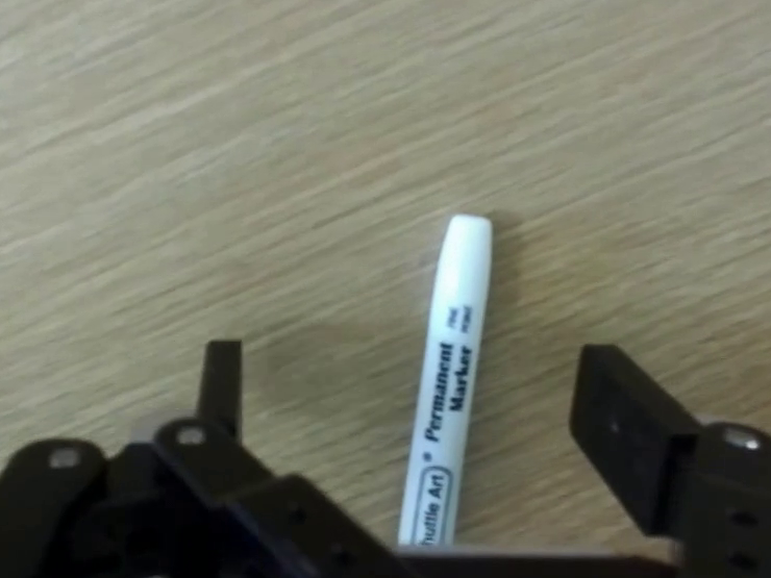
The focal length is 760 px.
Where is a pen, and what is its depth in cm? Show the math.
Pixel: (448, 383)
Endpoints: (421, 378), (475, 386)
Size in the image = sqrt((475 - 421)**2 + (386 - 378)**2) = 55 px
True size ~ 1.2 cm
Depth = focal length * true size / size in the image = 760 * 1.2 / 55 = 16.6 cm
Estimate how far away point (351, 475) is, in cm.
18.4
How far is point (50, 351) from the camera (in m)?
0.176
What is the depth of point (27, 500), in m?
0.102
